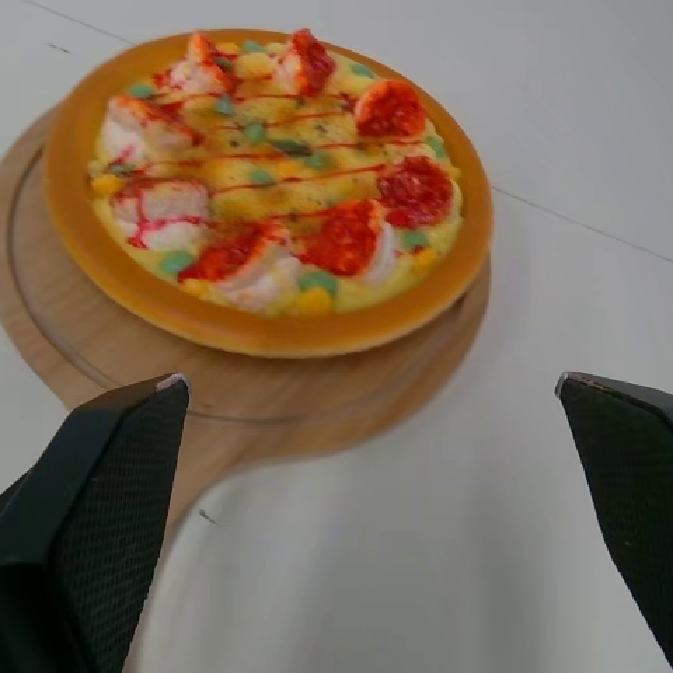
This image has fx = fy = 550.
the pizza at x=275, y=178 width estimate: 138mm
